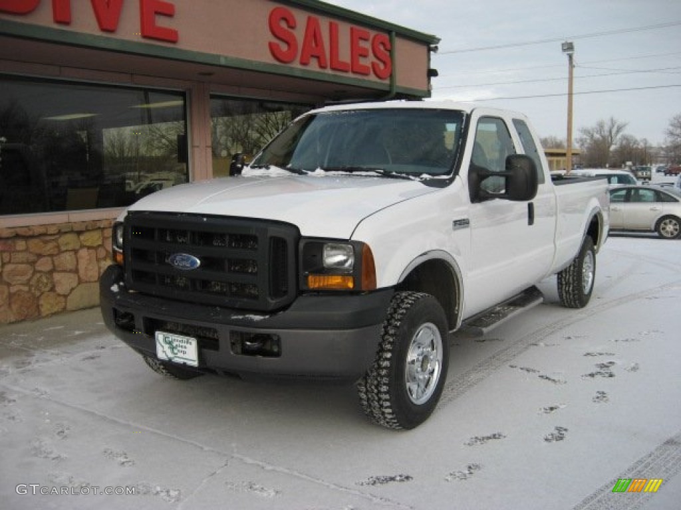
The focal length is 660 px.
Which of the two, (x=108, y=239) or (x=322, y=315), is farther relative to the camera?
(x=108, y=239)

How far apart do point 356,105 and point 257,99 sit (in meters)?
5.46

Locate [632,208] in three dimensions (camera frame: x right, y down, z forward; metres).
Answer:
(7.18, -1.15, 16.31)

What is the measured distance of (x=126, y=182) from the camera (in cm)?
856

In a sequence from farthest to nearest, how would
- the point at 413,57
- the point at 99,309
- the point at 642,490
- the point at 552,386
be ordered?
the point at 413,57, the point at 99,309, the point at 552,386, the point at 642,490

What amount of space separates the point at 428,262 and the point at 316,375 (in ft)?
3.99

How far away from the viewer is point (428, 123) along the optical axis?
490 centimetres

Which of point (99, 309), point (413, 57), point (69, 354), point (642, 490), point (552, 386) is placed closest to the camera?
point (642, 490)

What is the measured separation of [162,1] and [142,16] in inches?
14.9

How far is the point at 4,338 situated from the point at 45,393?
1.88 m

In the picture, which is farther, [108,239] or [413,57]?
[413,57]

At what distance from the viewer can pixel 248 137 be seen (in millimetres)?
10578

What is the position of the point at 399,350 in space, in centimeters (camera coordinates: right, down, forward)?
(33, 53, 371)

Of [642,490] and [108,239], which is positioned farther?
[108,239]

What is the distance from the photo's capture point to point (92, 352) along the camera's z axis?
5738 mm

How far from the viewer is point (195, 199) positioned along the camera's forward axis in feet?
13.0

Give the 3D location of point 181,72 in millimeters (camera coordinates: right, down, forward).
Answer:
(-2028, -2334, 8492)

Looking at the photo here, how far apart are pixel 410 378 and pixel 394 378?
298 mm

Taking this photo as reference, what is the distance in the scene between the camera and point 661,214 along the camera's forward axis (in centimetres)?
1591

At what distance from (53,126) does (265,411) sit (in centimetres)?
507

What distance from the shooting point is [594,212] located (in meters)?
7.31

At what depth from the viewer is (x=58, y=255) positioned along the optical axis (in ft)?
23.8

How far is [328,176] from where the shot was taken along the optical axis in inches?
181
